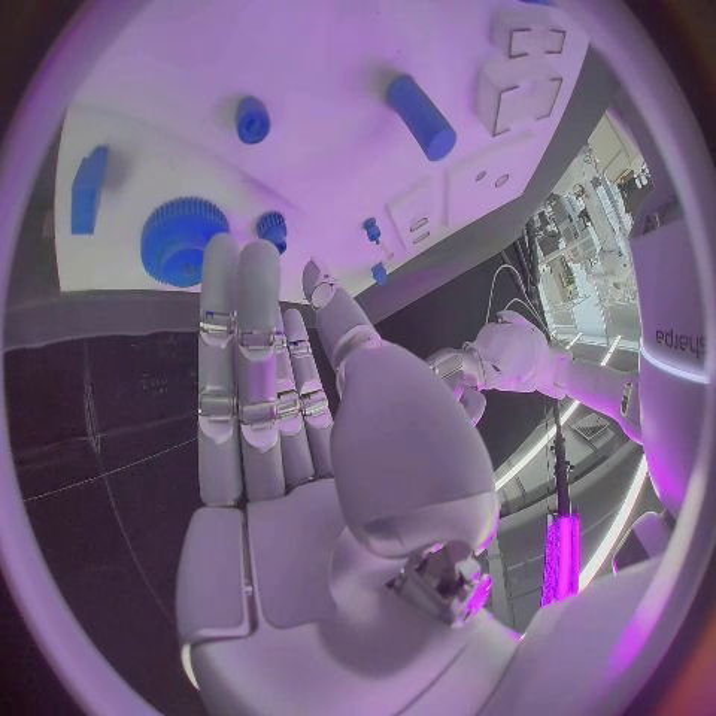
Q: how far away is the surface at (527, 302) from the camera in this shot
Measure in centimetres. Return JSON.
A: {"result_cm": 59.0}
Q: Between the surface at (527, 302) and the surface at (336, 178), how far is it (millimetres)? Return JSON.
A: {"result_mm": 840}
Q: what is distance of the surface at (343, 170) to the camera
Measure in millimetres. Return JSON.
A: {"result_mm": 115}
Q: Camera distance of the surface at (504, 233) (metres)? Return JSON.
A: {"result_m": 0.394}
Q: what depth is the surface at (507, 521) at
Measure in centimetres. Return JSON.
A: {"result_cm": 202.1}
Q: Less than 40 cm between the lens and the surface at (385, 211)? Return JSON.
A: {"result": true}
